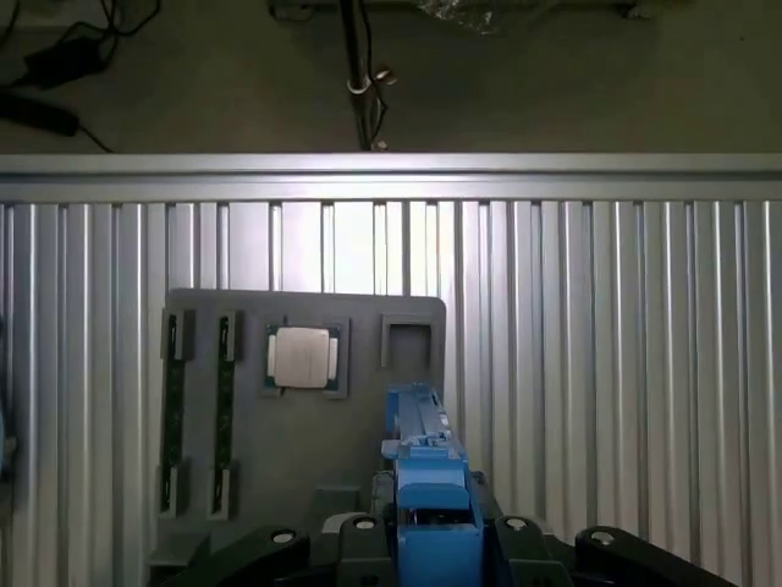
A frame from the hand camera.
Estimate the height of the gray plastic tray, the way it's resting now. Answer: The gray plastic tray stands 2.0 cm high.
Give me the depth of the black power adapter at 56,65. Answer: In this image, the depth of the black power adapter at 56,65 is roughly 117.0 cm.
